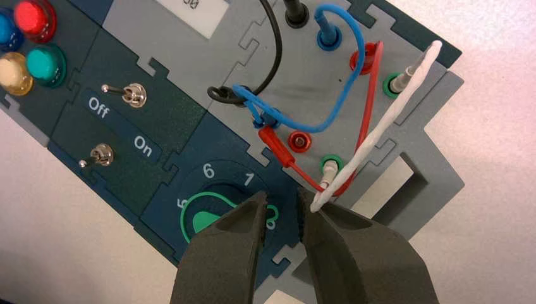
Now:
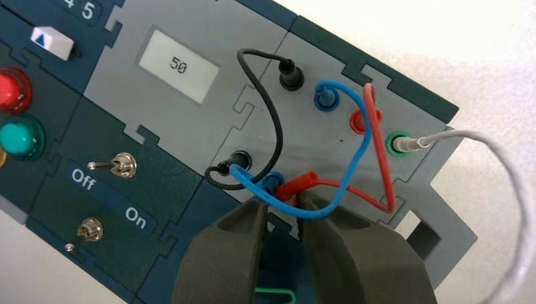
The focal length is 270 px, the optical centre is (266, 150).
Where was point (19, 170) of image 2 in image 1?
[46, 96]
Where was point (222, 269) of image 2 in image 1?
on the gripper
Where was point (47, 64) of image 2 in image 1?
out of view
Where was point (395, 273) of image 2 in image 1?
on the gripper
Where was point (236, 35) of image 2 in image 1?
out of view
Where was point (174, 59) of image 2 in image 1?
out of view
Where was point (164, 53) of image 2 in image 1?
out of view
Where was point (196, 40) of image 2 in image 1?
out of view
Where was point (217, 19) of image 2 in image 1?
out of view
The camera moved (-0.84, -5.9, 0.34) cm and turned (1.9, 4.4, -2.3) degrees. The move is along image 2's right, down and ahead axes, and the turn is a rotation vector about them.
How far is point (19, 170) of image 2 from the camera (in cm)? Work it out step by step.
In image 1: (46, 96)
Lens distortion: small
With the camera's turn undone = (46, 96) rotated by (-1.9, -4.4, 2.3) degrees = (13, 92)
Disparity in y = 92 - 170 = -78 px
Pixels from centre = 92 - 150 = -58 px
Depth = (focal length * move down - pixels from centre * move ahead) / disparity = (270 * (-5.9) - (-58) * 0.34) / (-78) = (-1593 - (-19.72)) / (-78) = -1573.28 / (-78) = 20.2 cm
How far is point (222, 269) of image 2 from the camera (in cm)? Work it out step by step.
In image 1: it moves with the camera, so can't triangulate
Depth ~ 7.0 cm
